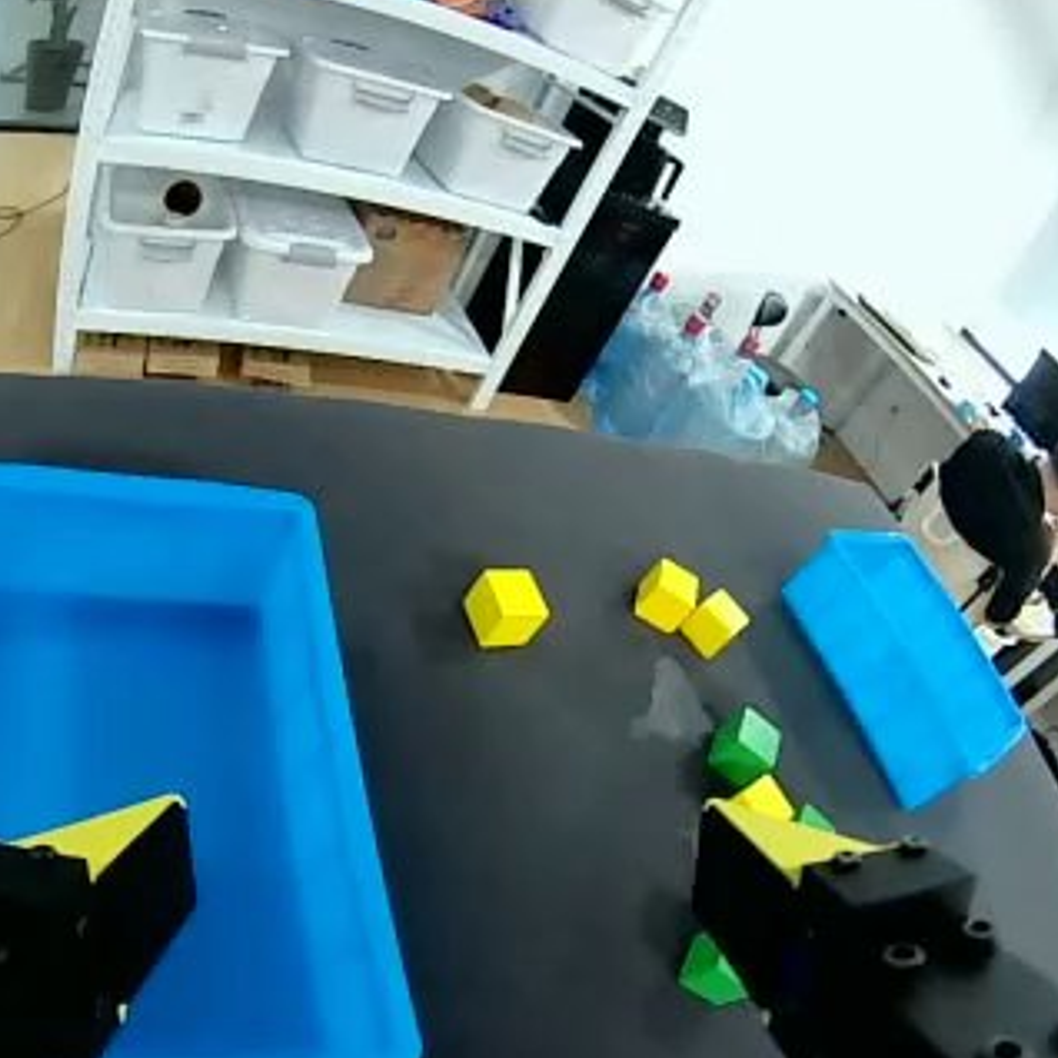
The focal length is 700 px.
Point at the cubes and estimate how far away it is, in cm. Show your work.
Pixel: (504, 607)
Edge pixels: (464, 610), (550, 610)
Size in pixels = 550 - 464 = 86 px
Physical size ~ 4.6 cm
Distance from the camera = focal length * physical size / size in pixels = 700 * 4.6 / 86 = 37.4 cm
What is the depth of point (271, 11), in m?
1.257
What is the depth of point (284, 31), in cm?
130.9
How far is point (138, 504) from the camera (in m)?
0.260
